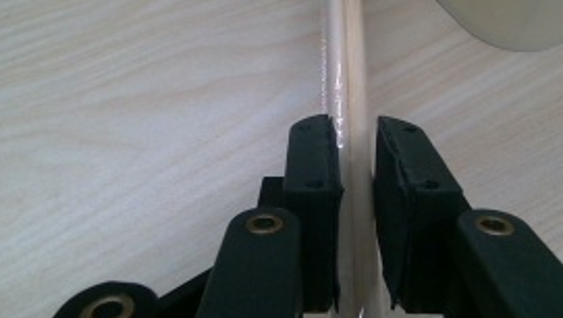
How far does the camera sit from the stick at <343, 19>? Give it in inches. The depth is 5 in.
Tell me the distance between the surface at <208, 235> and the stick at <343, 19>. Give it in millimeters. About 76 mm apart.
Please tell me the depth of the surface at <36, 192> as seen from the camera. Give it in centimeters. Looks like 15 cm.
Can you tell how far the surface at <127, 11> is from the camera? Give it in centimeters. Estimated at 18 cm.
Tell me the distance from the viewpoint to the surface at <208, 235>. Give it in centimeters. About 14 cm.
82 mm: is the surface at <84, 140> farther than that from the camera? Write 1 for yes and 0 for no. 1
